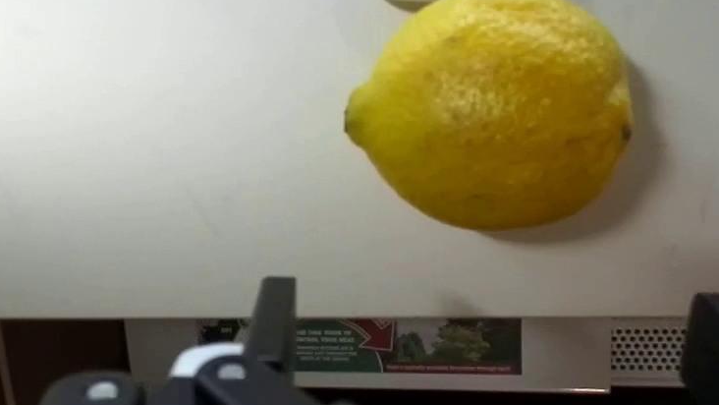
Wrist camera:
the lemon width across (inches) ... 2.6
